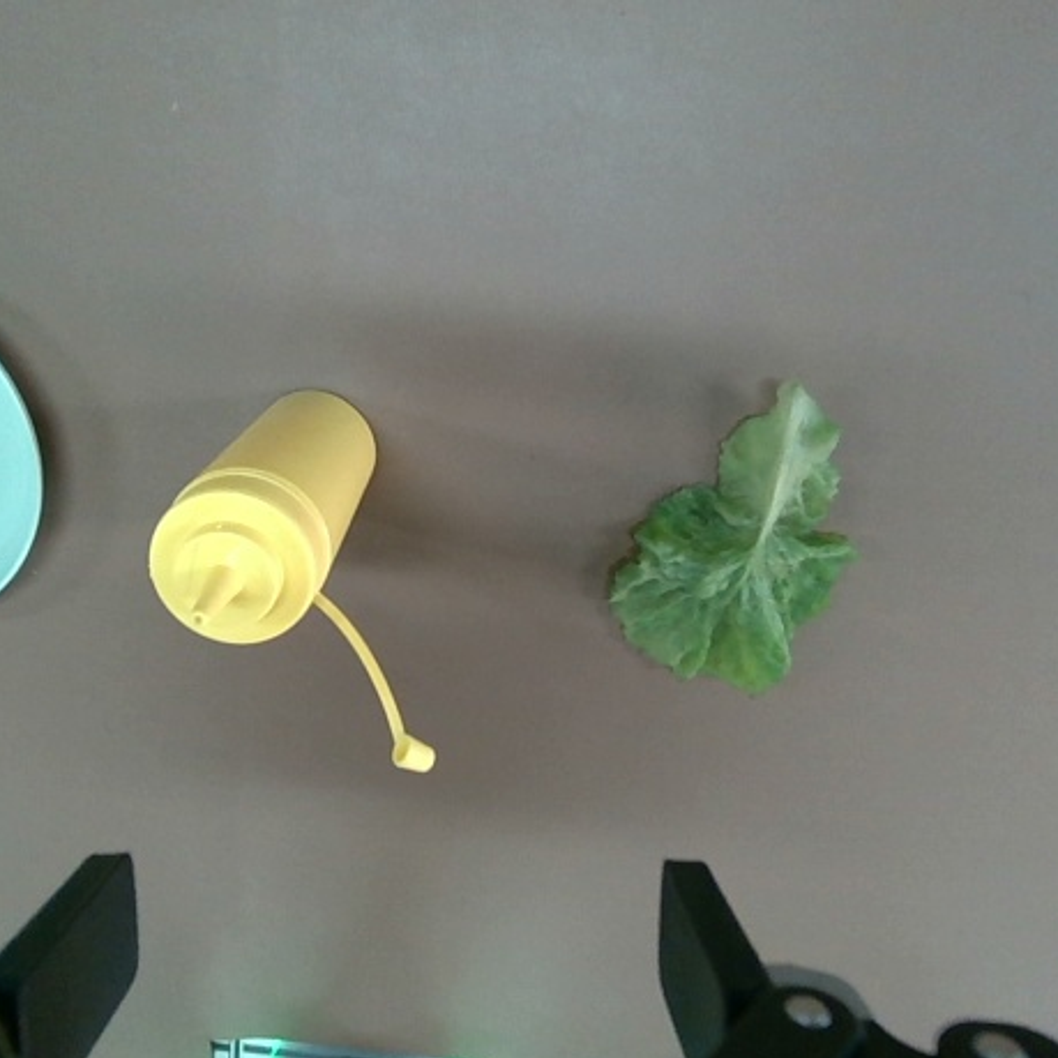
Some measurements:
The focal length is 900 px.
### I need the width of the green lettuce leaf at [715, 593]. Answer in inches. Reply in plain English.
Measured across, the green lettuce leaf at [715, 593] comes to 4.0 inches.

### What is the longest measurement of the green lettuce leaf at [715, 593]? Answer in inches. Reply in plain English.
In the real world, the longest dimension of the green lettuce leaf at [715, 593] is about 6.2 inches.

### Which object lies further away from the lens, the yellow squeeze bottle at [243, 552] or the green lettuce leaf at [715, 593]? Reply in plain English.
Of the pair the yellow squeeze bottle at [243, 552] and the green lettuce leaf at [715, 593], the one farther out is the green lettuce leaf.

